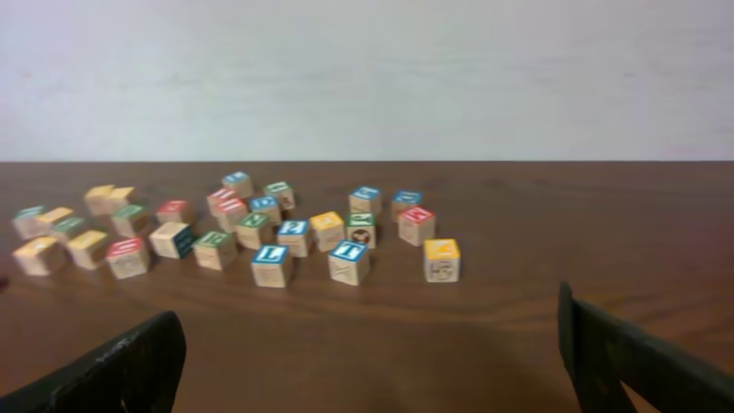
Question: How wide does the yellow block measure (cm)? No need to be exact.
Answer: 3cm.

Question: The yellow block is how far from the camera (cm)? No need to be exact.
Answer: 36cm.

